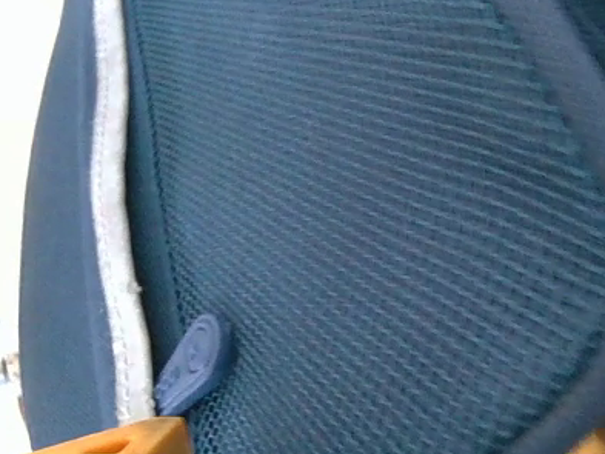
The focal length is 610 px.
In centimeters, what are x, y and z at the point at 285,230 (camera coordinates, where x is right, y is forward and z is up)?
(-0.3, 11.3, -0.1)

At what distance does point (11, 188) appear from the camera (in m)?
0.659

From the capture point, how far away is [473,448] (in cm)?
7.4

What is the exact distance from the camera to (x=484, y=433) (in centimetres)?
7.4

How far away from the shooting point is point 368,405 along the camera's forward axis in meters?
0.093

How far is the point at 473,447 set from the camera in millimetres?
74

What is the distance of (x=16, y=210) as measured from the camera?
0.657m

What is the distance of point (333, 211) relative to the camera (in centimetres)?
10.5

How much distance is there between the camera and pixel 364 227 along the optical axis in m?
0.101

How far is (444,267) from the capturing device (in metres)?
0.086

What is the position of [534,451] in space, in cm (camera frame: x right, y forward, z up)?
(2.8, 7.0, -2.7)
